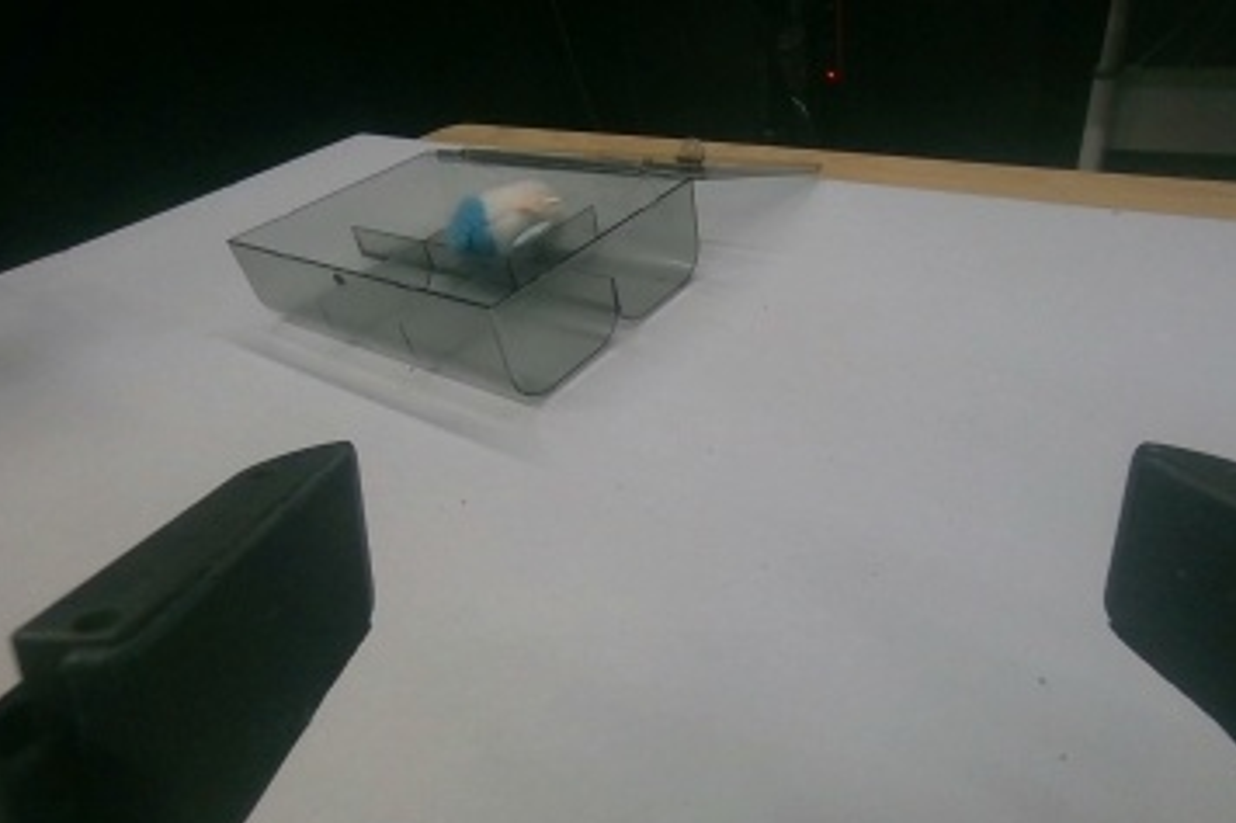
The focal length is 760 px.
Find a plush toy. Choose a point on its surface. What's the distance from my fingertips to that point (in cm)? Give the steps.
Where the fingertips would meet: at (711, 460), depth ≈ 11.2 cm
Plush toy: at (501, 217), depth ≈ 33.6 cm
Forward = object depth - fingertip depth = 33.6 - 11.2 = 22.4 cm
Right of the fingertips ≈ -7.6 cm
Down from the fingertips ≈ -9.5 cm
Total distance = √(forward² + right² + down²) = √(22.4² + (-7.6)² + (-9.5)²) = 25.5 cm
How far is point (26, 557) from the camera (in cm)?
25.0
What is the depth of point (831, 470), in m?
0.23
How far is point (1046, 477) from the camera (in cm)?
21.5
